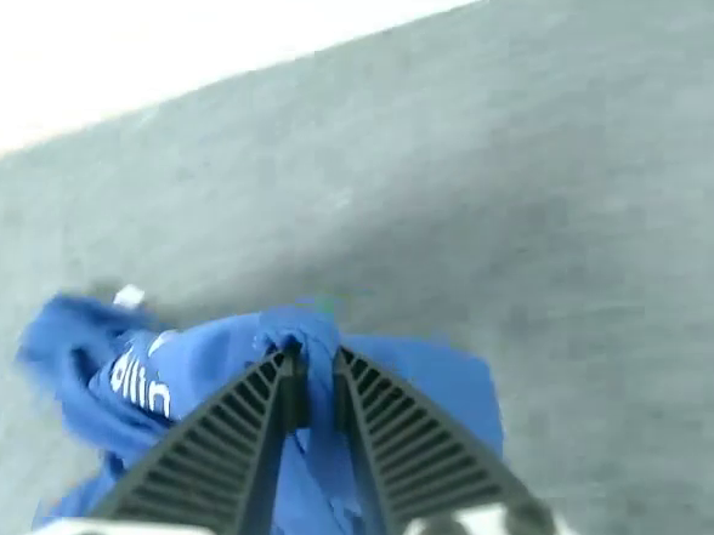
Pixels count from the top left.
Looking through the camera, point (448,275) is about 0.320 m away.
Point (55,57) lies at roughly 0.354 m from the camera.
The camera sees point (527,513) at a depth of 0.076 m.
Measured from the camera, point (13,63) sits behind point (579,326) by 0.054 m.
